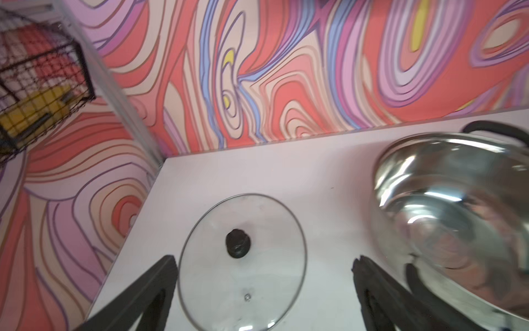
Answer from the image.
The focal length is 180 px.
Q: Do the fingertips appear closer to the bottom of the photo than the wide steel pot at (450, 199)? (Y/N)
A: Y
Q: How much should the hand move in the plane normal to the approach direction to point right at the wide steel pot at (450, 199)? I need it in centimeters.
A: right 34.4 centimeters, down 12.4 centimeters
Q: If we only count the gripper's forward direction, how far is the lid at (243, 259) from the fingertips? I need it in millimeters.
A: roughly 171 millimeters
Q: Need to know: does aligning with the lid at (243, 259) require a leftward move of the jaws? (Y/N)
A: Y
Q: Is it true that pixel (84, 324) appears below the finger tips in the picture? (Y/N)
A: Y
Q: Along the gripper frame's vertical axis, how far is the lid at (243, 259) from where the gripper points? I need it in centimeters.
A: down 22.1 centimeters
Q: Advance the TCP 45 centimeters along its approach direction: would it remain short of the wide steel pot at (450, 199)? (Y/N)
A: N
